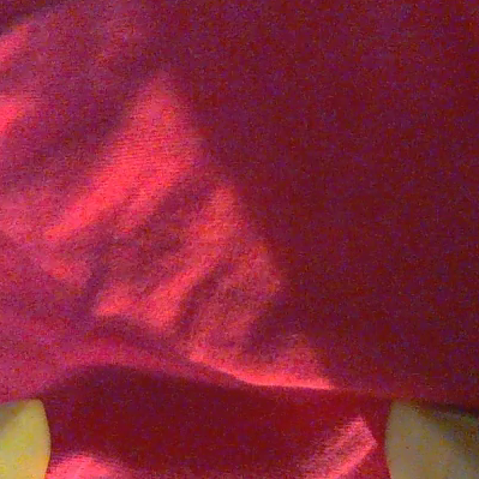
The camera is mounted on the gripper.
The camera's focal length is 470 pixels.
[request] From the wrist cam's point of view, where is the red cloth at pixel [213, 207] relative to the gripper's aim, horizontally and vertically?
[reply] left by 0.00 m; up by 0.04 m
[request] If the end effector travels 0.04 m straight along where it's pointed, does it stop short of the red cloth at pixel [213, 207]? Answer yes or no.
[reply] no
